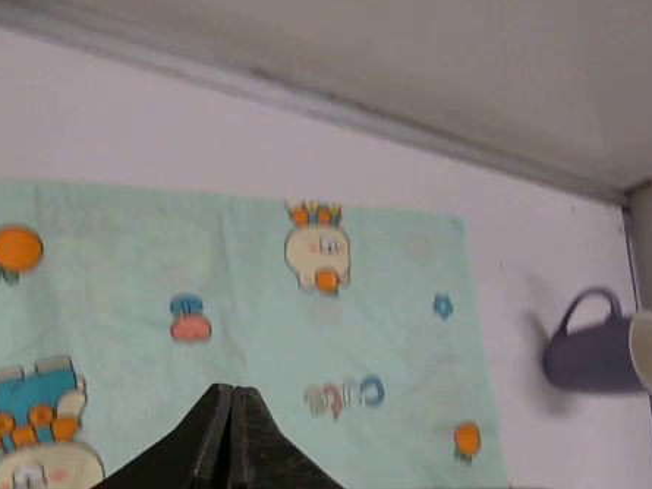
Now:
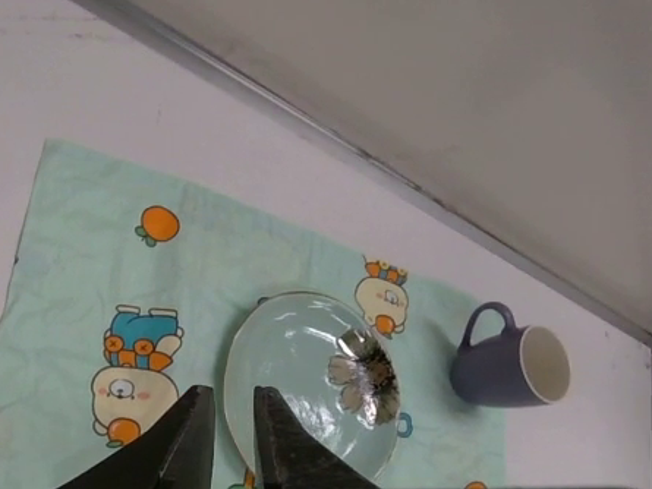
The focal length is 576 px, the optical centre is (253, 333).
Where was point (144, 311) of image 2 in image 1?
[28, 369]
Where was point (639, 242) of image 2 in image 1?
[598, 98]
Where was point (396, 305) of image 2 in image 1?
[335, 251]
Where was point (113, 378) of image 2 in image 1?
[14, 466]
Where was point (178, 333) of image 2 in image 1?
[78, 384]
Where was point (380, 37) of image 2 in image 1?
out of view
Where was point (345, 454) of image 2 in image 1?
[315, 455]
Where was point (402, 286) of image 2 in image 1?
[338, 224]
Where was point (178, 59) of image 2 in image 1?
out of view
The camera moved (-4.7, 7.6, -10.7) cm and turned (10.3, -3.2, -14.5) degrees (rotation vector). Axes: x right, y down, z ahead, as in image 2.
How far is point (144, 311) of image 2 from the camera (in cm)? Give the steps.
Same point in image 1: (28, 369)
Lens distortion: small
Corrected for the turn = (28, 369) rotated by (-10.3, 3.2, 14.5) degrees = (45, 418)
Shift in y = 418 - 311 = 107 px
Pixels from centre = 418 - 333 = 85 px
Depth = (focal length * move down - pixels from centre * move ahead) / shift = (576 * 7.6 - 85 * (-10.7)) / 107 = (4377.6 - (-909.5)) / 107 = 5287.1 / 107 = 49.4 cm
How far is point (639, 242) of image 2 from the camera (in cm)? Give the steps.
Same point in image 1: (598, 98)
Lens distortion: small
Corrected for the turn = (598, 98) rotated by (-10.3, 3.2, 14.5) degrees = (663, 299)
Shift in y = 299 - 242 = 57 px
Pixels from centre = 299 - 333 = -34 px
Depth = (focal length * move down - pixels from centre * move ahead) / shift = (576 * 7.6 - (-34) * (-10.7)) / 57 = (4377.6 - 363.8) / 57 = 4013.8 / 57 = 70.4 cm
